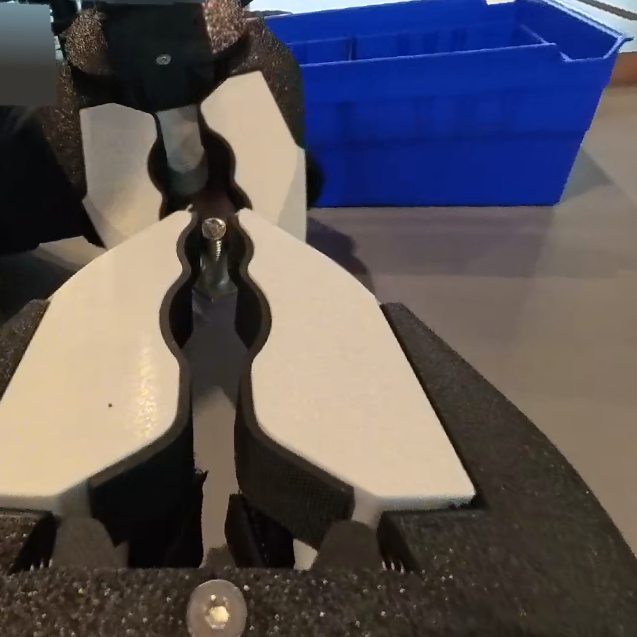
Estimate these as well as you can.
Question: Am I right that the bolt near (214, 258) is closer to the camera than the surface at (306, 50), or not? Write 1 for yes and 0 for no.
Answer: 1

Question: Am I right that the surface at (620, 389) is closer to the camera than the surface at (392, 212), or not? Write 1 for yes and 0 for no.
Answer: 1

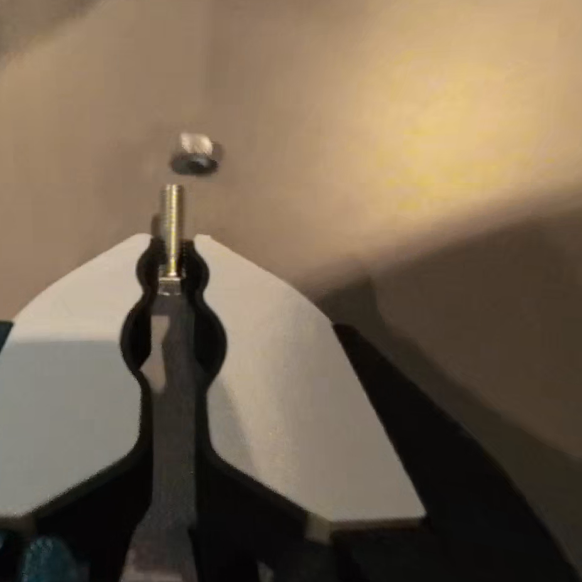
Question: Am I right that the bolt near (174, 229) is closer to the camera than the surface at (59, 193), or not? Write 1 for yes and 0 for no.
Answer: 1

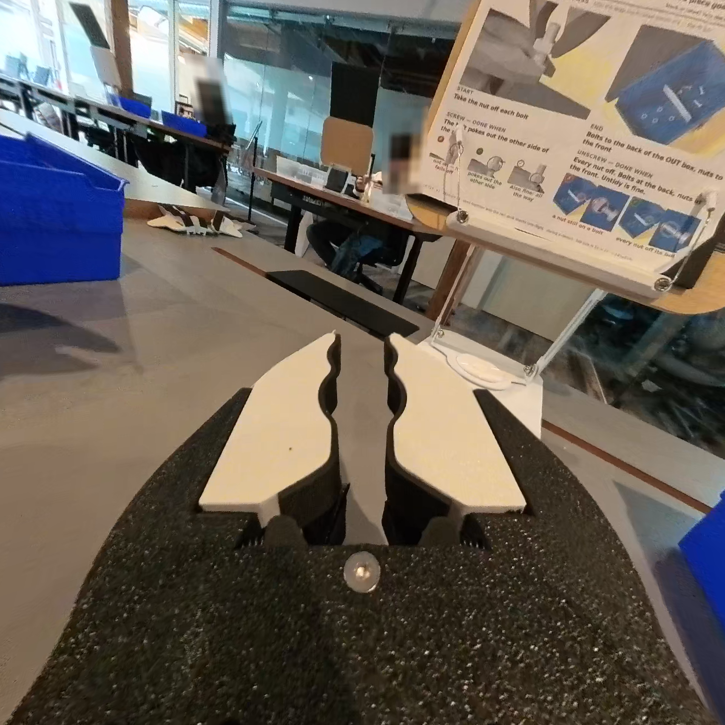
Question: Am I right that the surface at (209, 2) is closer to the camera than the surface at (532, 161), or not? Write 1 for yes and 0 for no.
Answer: 0

